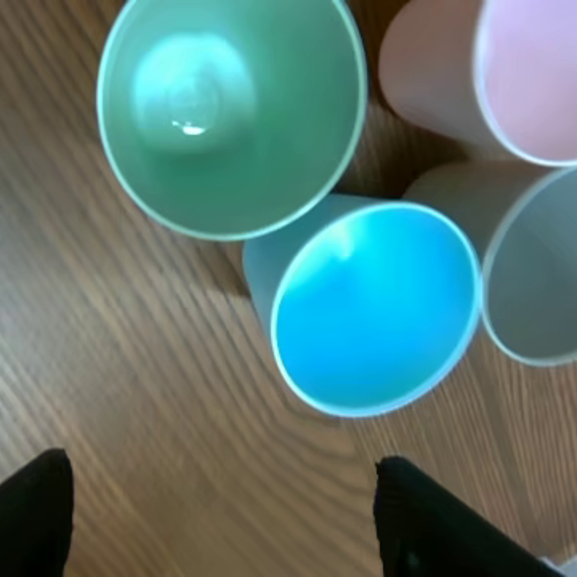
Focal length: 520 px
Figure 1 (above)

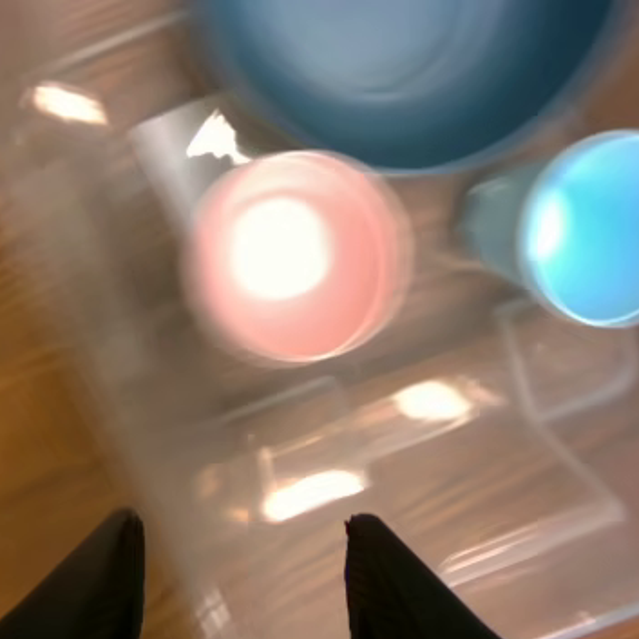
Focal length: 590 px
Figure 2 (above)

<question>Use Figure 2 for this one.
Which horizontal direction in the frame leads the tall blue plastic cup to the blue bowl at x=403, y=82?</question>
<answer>Left.</answer>
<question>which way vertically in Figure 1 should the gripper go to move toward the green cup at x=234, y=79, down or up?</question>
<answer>Up.</answer>
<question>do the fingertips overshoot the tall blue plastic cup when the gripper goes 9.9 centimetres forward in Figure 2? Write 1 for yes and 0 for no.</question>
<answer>0</answer>
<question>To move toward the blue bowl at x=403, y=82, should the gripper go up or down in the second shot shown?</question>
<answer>Up.</answer>
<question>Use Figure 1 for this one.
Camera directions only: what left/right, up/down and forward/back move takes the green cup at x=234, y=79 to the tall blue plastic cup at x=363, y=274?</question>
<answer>Right: 6.1 centimetres, down: 8.0 centimetres, forward: 3.1 centimetres.</answer>
